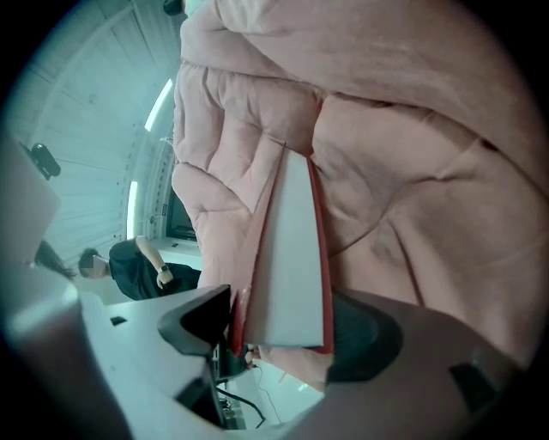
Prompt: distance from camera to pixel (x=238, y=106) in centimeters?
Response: 23.7 centimeters

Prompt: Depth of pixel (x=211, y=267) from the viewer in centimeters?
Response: 28.4 centimeters

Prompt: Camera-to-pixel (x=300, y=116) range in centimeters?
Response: 19.0 centimeters

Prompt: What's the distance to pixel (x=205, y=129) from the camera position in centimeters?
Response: 31.2 centimeters

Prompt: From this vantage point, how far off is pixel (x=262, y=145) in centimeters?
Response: 28.5 centimeters

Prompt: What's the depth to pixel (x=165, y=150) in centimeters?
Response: 257.5 centimeters

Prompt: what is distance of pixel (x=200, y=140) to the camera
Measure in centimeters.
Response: 33.8 centimeters

